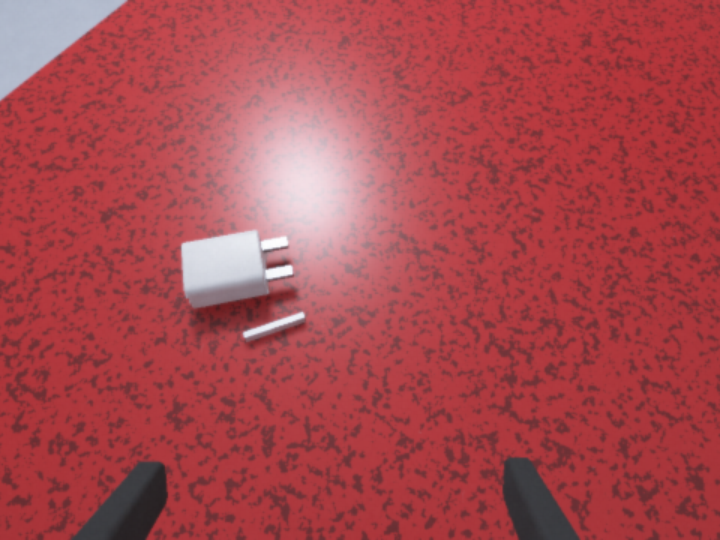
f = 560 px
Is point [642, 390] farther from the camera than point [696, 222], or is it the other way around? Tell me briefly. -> Point [696, 222] is more distant.
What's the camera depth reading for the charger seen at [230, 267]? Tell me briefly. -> Estimated at 34.6 cm.
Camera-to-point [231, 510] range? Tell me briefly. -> Somewhere near 29.8 cm.
